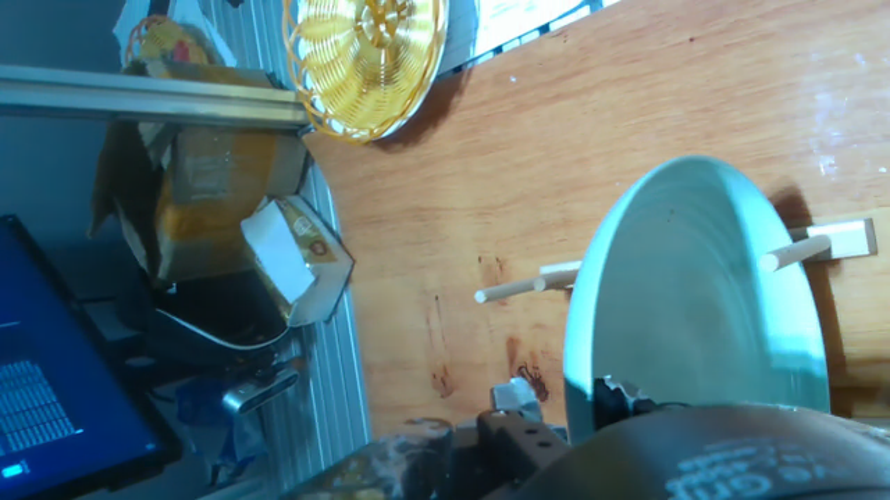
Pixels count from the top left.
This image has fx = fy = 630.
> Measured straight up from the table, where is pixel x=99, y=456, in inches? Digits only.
9.2
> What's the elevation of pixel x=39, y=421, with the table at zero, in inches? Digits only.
10.2
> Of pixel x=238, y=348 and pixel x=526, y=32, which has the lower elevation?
pixel x=526, y=32
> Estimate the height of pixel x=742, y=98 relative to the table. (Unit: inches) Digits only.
0.0
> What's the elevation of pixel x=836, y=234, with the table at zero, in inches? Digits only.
0.8
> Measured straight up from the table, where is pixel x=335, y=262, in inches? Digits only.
0.9
